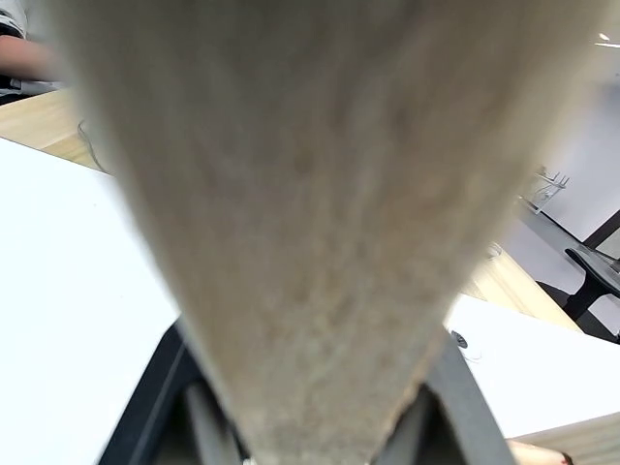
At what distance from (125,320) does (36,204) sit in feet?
0.577

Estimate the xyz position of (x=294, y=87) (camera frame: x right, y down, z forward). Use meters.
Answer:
(-0.002, -0.017, 0.033)

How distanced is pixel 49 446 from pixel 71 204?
0.826 feet

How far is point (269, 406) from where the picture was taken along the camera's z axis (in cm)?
6.1

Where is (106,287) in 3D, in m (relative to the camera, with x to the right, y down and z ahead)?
(-0.189, 0.044, 0.275)

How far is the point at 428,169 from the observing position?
0.035m

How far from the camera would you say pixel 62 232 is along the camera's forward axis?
0.301 metres

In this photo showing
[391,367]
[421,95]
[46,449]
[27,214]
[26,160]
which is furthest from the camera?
[26,160]

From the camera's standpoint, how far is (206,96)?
0.034m

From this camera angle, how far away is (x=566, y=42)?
32 millimetres

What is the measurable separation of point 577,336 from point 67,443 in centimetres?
86.9

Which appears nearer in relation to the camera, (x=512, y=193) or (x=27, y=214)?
(x=512, y=193)

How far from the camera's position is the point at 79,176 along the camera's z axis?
374mm

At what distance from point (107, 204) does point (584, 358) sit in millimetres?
857

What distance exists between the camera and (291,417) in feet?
0.206

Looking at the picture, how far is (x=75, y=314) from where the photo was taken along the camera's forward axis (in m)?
0.245

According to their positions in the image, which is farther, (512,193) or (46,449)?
(46,449)

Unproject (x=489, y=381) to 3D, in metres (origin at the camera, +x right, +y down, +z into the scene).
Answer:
(0.249, 0.193, 0.402)

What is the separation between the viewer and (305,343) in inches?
2.05

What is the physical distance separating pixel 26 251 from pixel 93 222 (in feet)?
0.228

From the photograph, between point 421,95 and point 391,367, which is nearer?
point 421,95

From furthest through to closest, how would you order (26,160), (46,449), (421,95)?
(26,160), (46,449), (421,95)

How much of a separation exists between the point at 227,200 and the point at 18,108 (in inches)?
24.98
